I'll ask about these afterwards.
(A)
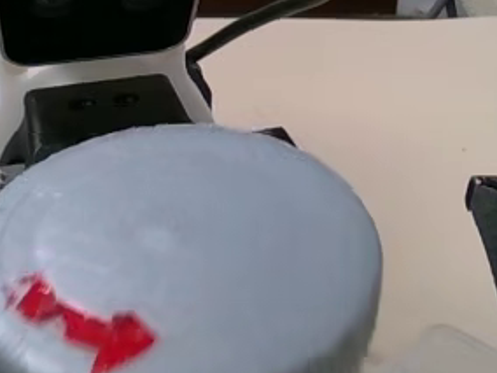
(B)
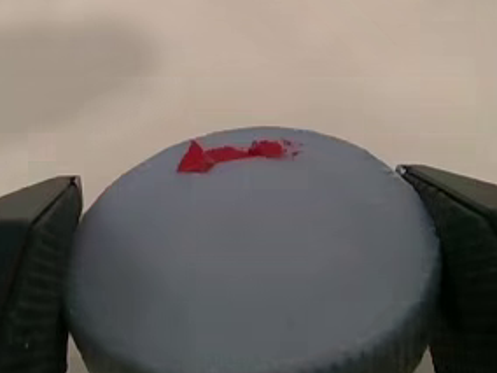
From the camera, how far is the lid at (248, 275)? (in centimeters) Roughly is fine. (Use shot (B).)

8 cm

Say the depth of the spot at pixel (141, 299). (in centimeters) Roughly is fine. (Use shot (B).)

8 cm

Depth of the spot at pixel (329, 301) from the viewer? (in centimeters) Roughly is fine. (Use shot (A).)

7 cm

